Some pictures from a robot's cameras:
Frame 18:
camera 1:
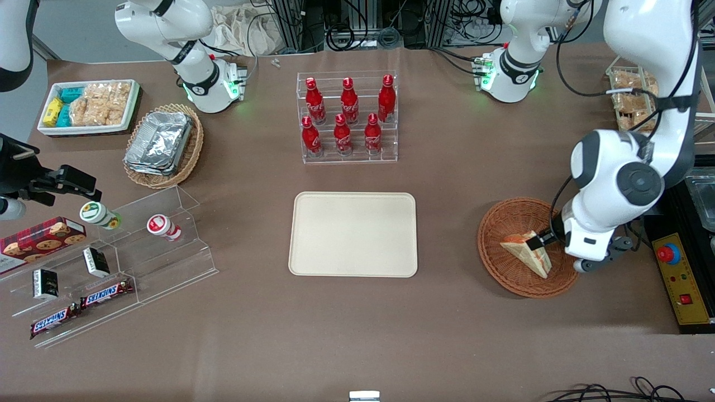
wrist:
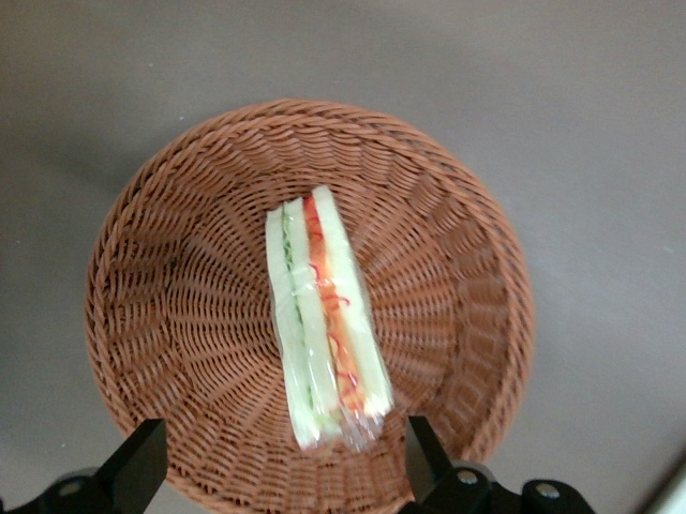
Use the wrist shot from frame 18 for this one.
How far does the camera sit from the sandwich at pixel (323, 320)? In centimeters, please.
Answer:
21.5 cm
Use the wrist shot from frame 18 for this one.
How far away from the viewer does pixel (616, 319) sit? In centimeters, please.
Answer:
31.4 cm
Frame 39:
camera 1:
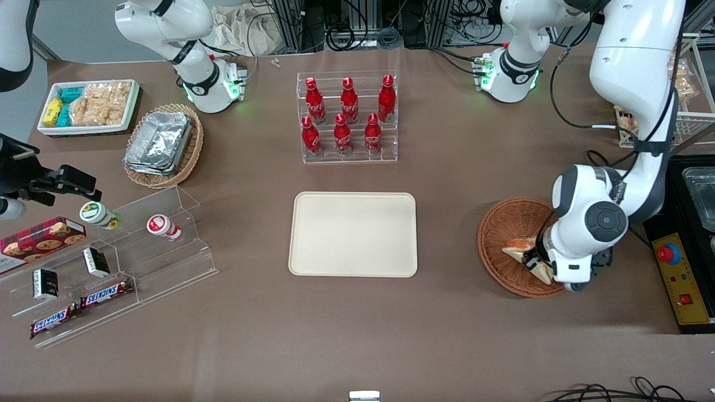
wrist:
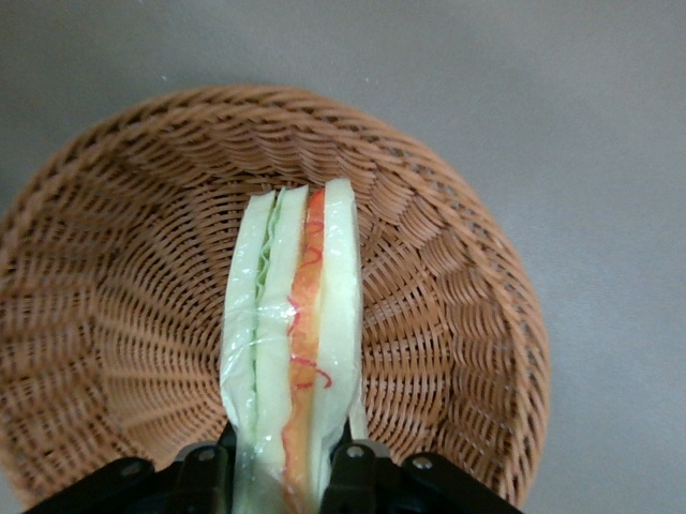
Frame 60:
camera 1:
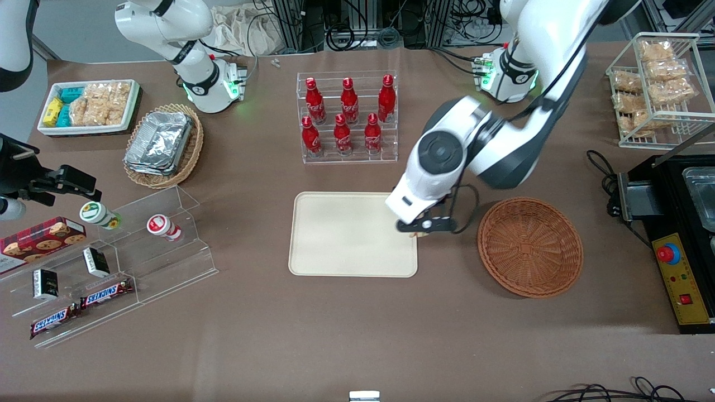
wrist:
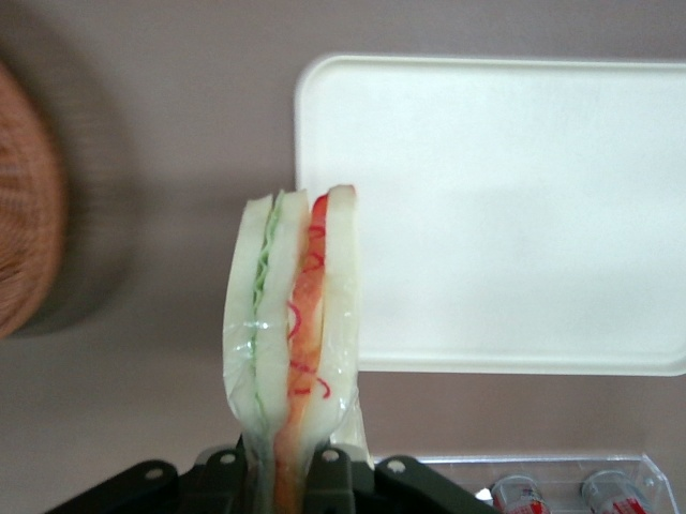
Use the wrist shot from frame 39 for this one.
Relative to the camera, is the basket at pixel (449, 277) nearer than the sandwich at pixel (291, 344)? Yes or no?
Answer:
No
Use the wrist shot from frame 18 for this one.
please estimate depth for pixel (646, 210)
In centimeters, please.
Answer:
30.1 cm
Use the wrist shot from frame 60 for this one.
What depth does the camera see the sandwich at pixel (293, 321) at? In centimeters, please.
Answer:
13.4 cm
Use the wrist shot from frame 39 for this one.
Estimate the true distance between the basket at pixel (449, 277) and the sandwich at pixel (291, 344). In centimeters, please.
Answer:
11.3 cm
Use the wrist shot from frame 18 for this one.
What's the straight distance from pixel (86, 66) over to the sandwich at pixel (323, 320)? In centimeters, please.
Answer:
26.3 cm
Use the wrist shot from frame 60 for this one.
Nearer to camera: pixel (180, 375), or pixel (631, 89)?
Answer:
Pixel (631, 89)
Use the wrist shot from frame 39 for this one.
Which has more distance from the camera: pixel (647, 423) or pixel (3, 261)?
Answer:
Pixel (647, 423)
